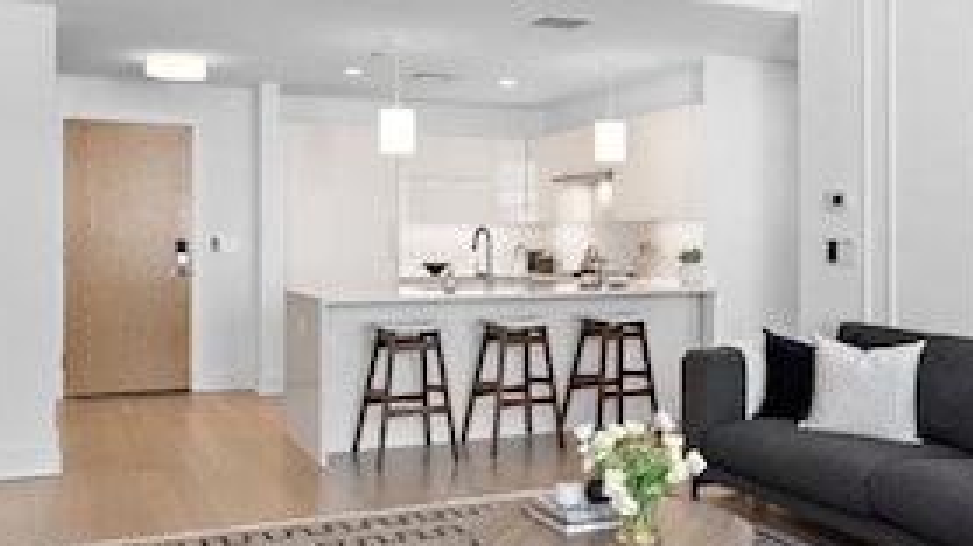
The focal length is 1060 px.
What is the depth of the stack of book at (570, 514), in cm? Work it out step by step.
Edges: (524, 511), (616, 523)
True span ≈ 27.7 cm
Span in the image = sqrt((616 - 524)^2 + (523 - 511)^2) = 93 px
Depth = focal length * true span / span in the image = 1060 * 27.7 / 93 = 315.7 cm
